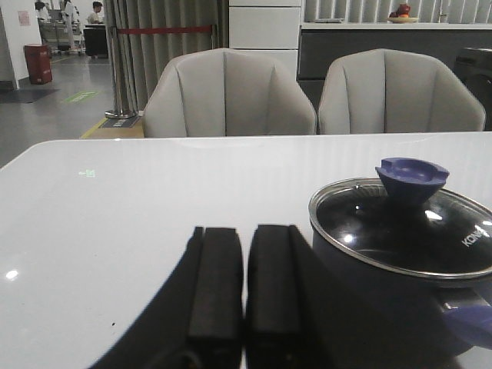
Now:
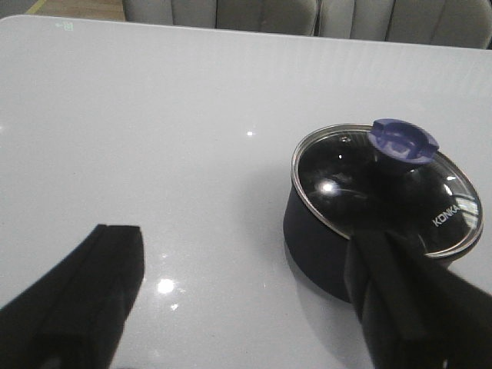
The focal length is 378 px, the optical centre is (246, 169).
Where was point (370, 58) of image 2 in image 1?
[371, 146]
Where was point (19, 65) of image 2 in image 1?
[49, 177]
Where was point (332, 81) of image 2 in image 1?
[338, 165]
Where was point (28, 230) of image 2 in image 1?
[48, 309]
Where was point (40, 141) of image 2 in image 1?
[65, 233]
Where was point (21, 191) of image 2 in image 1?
[44, 276]
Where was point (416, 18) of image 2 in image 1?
[406, 116]
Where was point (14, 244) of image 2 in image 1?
[34, 323]
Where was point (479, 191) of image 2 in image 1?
out of view
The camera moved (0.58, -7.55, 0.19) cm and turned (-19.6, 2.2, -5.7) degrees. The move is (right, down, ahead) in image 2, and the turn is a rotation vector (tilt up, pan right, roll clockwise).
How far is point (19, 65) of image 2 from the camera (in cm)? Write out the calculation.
Same point in image 1: (49, 177)
Lens distortion: small
With the camera's turn undone = (49, 177) rotated by (19.6, -2.2, 5.7) degrees = (24, 19)
Shift in y = 19 - 65 = -46 px
Pixels from centre = 19 - 169 = -150 px
Depth = (focal length * move down - pixels from centre * move ahead) / shift = (378 * (-7.55) - (-150) * 0.19) / (-46) = (-2853.9 - (-28.5)) / (-46) = -2825.4 / (-46) = 61.4 cm
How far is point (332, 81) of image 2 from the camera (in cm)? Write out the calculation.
Same point in image 1: (338, 165)
Lens distortion: small
With the camera's turn undone = (338, 165) rotated by (19.6, -2.2, 5.7) degrees = (334, 40)
Shift in y = 40 - 81 = -41 px
Pixels from centre = 40 - 169 = -129 px
Depth = (focal length * move down - pixels from centre * move ahead) / shift = (378 * (-7.55) - (-129) * 0.19) / (-41) = (-2853.9 - (-24.51)) / (-41) = -2829.39 / (-41) = 69.0 cm
